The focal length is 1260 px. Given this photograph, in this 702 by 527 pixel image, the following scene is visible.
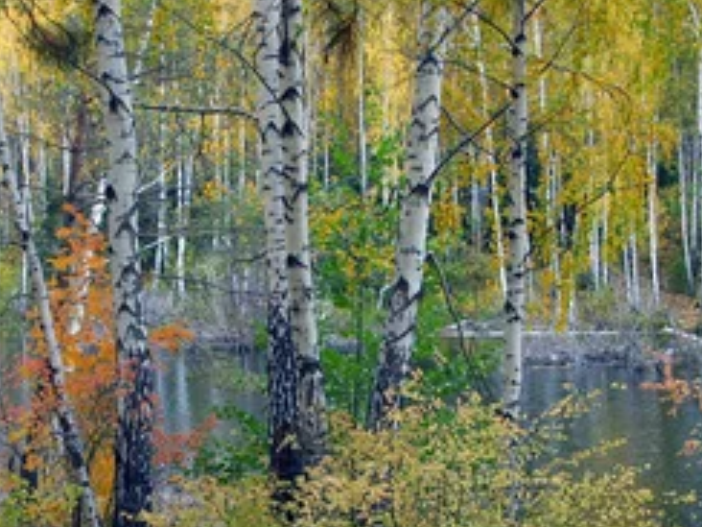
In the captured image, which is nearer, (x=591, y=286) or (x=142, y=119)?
(x=142, y=119)

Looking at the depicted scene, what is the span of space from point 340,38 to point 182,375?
1938cm

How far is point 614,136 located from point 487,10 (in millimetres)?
2383

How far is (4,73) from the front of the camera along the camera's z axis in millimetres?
30125

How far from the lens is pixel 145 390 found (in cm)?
904

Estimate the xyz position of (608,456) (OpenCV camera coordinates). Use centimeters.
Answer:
(375, 281, 1836)

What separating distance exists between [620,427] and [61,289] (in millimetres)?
11211

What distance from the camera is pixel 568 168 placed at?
1153 cm

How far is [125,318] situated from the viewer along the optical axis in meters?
8.97

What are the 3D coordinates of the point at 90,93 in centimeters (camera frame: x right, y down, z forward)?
(-277, -180, 1345)

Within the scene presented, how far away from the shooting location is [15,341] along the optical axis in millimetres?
24769

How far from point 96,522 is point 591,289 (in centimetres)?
2575

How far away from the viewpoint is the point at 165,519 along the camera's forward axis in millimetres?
8847

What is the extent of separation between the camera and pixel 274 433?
866 centimetres

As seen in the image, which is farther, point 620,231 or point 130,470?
point 620,231

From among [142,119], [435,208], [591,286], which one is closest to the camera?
[435,208]

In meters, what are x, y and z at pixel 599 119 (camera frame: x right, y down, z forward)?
(1.95, -1.12, 10.09)

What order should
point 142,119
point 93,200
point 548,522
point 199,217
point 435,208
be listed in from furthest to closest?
point 199,217 > point 142,119 > point 93,200 > point 435,208 > point 548,522

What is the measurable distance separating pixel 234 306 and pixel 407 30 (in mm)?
13518

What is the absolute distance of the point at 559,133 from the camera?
409 inches

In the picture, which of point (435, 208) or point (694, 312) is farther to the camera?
point (694, 312)

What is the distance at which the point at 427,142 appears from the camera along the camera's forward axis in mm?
8899

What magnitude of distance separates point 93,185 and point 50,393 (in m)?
5.46
